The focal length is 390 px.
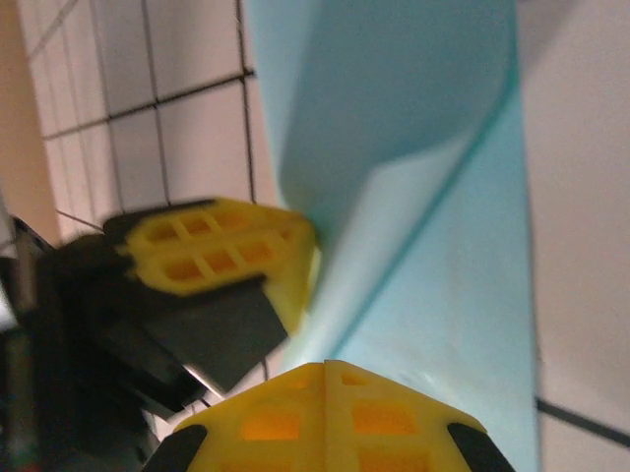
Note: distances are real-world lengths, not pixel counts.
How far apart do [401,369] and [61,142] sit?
1.617 feet

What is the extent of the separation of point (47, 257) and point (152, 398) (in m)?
0.06

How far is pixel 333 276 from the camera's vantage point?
0.489 feet

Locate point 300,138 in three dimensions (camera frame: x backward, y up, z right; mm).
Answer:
(-149, 39, -5)

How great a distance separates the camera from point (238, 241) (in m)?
0.13

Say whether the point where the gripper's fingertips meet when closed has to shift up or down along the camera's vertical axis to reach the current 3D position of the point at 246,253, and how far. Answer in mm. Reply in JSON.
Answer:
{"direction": "up", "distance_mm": 30}

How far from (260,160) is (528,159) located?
0.360ft

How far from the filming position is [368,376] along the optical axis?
0.265 feet

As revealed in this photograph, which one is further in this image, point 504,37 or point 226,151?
point 226,151

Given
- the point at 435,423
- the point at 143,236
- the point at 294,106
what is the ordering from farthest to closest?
the point at 294,106, the point at 143,236, the point at 435,423

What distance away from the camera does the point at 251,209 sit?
14.5cm

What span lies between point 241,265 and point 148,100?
0.18 m

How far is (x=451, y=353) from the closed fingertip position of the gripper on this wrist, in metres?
0.05

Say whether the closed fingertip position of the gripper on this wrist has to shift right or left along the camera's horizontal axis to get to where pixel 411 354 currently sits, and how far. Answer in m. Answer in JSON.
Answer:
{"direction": "right", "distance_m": 0.030}

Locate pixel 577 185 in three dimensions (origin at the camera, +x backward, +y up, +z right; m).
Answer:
(-0.085, 0.012, 0.058)

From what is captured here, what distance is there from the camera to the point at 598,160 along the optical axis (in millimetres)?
82

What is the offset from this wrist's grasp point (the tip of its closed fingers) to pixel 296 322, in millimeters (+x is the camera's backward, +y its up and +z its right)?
(-43, 6, -8)

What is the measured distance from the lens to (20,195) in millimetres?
575

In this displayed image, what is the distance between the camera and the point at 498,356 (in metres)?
0.11

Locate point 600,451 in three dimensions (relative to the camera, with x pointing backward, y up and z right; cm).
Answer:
(-9.1, -5.0, 6.8)

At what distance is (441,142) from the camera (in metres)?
0.11

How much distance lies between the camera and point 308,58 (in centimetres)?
13.8

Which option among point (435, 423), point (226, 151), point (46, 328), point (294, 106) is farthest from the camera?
point (226, 151)

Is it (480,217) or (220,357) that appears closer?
(480,217)

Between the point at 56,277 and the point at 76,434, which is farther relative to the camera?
the point at 56,277

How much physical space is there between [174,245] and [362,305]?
0.222 feet

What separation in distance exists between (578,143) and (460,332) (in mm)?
58
